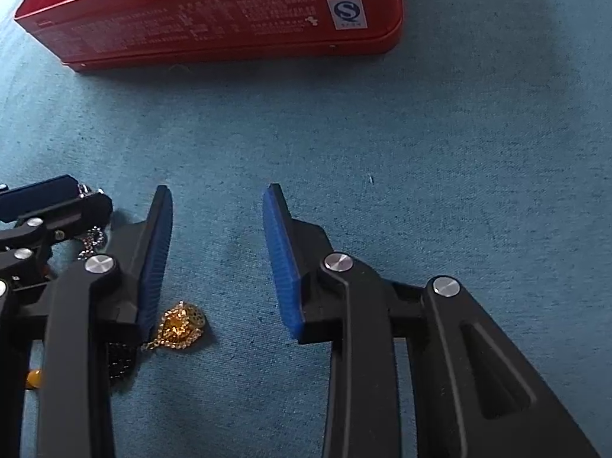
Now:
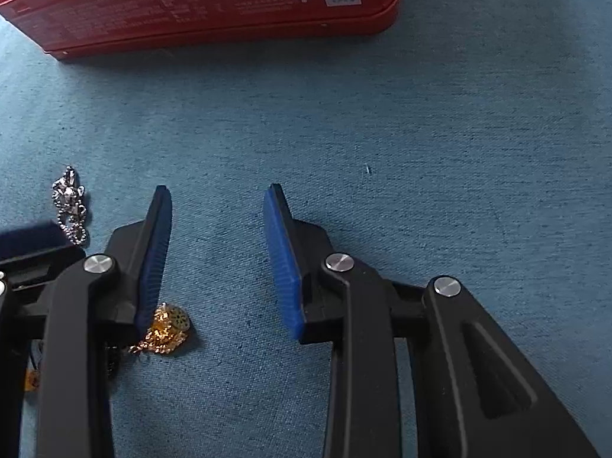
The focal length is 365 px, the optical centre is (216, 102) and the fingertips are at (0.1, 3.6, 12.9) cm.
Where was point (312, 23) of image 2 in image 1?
[321, 44]
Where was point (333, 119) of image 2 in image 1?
[339, 133]
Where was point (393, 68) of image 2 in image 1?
[395, 87]
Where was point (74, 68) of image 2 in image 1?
[92, 80]
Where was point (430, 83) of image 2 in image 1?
[429, 100]
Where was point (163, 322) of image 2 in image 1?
[181, 319]
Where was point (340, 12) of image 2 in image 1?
[348, 34]
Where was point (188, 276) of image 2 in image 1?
[204, 277]
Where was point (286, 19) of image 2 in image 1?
[298, 40]
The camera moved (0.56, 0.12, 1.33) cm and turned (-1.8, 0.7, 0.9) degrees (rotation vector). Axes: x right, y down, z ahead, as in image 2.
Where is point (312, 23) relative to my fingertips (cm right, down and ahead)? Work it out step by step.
Match in image 1: (321, 44)
Lens distortion: small
Without the rotation = (321, 44) rotated by (1.8, -0.7, -0.9) degrees = (316, 31)
Parallax in y = 31 - 23 = 8 px, too small to triangulate
Depth by eye ≈ 15.6 cm
Right of the camera ≈ 4.3 cm
Down from the camera ≈ -3.5 cm
Offset = (right, down, depth) - fingertips = (4.3, -3.5, 15.6) - (0.1, 3.6, 12.9) = (4.2, -7.1, 2.7) cm
Between the fingers? no
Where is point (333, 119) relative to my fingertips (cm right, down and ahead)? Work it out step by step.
Match in image 1: (339, 133)
Lens distortion: small
Without the rotation = (339, 133) rotated by (1.8, -0.7, -0.9) degrees = (334, 119)
Parallax in x = 334 - 333 = 1 px, too small to triangulate
Depth by eye ≈ 14.2 cm
Right of the camera ≈ 4.7 cm
Down from the camera ≈ 0.7 cm
Offset = (right, down, depth) - fingertips = (4.7, 0.7, 14.2) - (0.1, 3.6, 12.9) = (4.6, -2.9, 1.3) cm
Between the fingers? no
